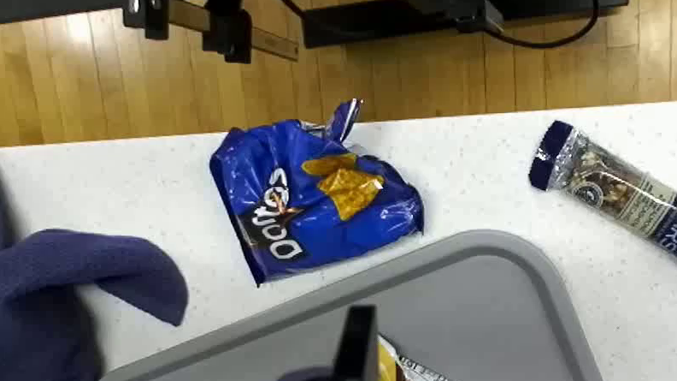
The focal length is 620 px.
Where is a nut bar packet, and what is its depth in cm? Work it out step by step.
Position in the image: (648, 211)
Endpoints: (637, 235), (665, 185)
Size in the image = sqrt((665 - 637)^2 + (235 - 185)^2) = 57 px
True size: about 3.5 cm
Depth = focal length * true size / size in the image = 620 * 3.5 / 57 = 38.1 cm
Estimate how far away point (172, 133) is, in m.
1.39
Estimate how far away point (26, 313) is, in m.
0.45
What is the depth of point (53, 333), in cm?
47.5
